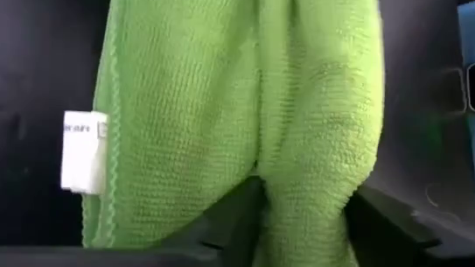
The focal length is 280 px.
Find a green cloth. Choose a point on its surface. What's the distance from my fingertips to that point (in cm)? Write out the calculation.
Where the fingertips would meet: pixel (301, 194), depth ≈ 11.0 cm
Green cloth: pixel (240, 88), depth ≈ 10.0 cm
Forward = object depth - fingertip depth = 10.0 - 11.0 = -1.0 cm
Right of the fingertips ≈ -2.2 cm
Down from the fingertips ≈ -3.9 cm
Total distance = sqrt(forward^2 + right^2 + down^2) = sqrt((-1.0)^2 + (-2.2)^2 + (-3.9)^2) = 4.6 cm
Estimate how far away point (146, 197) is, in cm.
8.3
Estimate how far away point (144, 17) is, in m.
0.087
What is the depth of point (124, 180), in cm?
8.2
